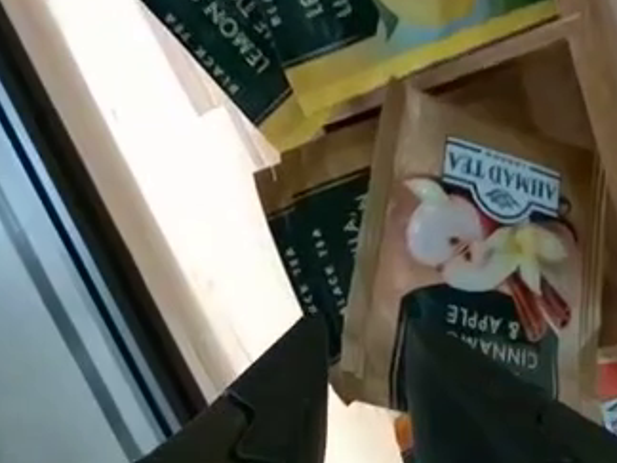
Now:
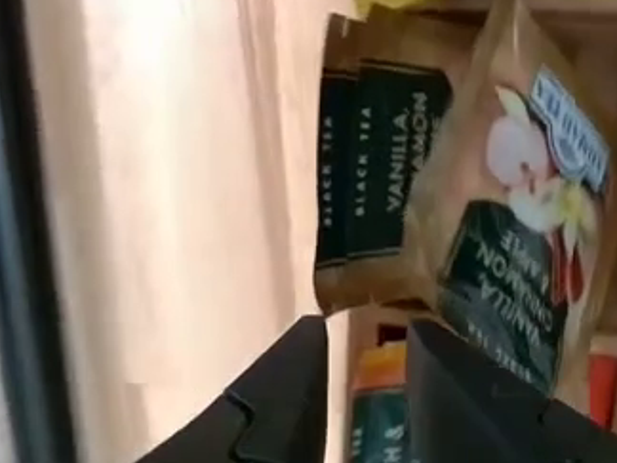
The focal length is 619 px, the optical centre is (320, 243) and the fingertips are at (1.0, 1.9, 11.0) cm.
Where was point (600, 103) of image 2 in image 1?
[542, 131]
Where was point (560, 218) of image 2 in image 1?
[512, 265]
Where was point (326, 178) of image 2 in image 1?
[305, 295]
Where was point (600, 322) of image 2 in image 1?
[603, 333]
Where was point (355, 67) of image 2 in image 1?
[291, 203]
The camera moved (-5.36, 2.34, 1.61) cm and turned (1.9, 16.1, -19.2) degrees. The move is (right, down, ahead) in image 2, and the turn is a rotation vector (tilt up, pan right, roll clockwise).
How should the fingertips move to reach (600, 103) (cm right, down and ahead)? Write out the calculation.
Match in image 1: (542, 131)
Lens distortion: small
With the camera's turn undone = (542, 131) rotated by (-1.9, -16.1, 19.2) degrees = (381, 204)
Parallax in x = 381 − 600 = -219 px
Pixels from centre = 381 − 320 = 61 px
Depth = (focal length × move right − pixels from centre × move ahead) / parallax = (619 × (-5.36) − 61 × 1.61) / (-219) = (-3317.84 − 98.21) / (-219) = -3416.05 / (-219) = 15.6 cm
Right of the camera = (x − centre x) × depth / focal length = (600 − 320) × 15.6 / 619 = 7.1 cm
Down from the camera = (y − centre y) × depth / focal length = (103 − 243) × 15.6 / 619 = -3.5 cm
Offset = (right, down, depth) − fingertips = (7.1, -3.5, 15.6) − (1.0, 1.9, 11.0) = (6.1, -5.4, 4.6) cm
Between the fingers? no
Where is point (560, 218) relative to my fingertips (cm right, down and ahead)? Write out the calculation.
Match in image 1: (512, 265)
Lens distortion: small
With the camera's turn undone = (512, 265) rotated by (-1.9, -16.1, 19.2) degrees = (315, 315)
Parallax in x = 315 − 560 = -245 px
Pixels from centre = 315 − 320 = -5 px
Depth = (focal length × move right − pixels from centre × move ahead) / parallax = (619 × (-5.36) − (-5) × 1.61) / (-245) = (-3317.84 − (-8.05)) / (-245) = -3309.79 / (-245) = 13.5 cm
Right of the camera = (x − centre x) × depth / focal length = (560 − 320) × 13.5 / 619 = 5.2 cm
Down from the camera = (y − centre y) × depth / focal length = (218 − 243) × 13.5 / 619 = -0.5 cm
Offset = (right, down, depth) − fingertips = (5.2, -0.5, 13.5) − (1.0, 1.9, 11.0) = (4.2, -2.4, 2.5) cm
Between the fingers? no
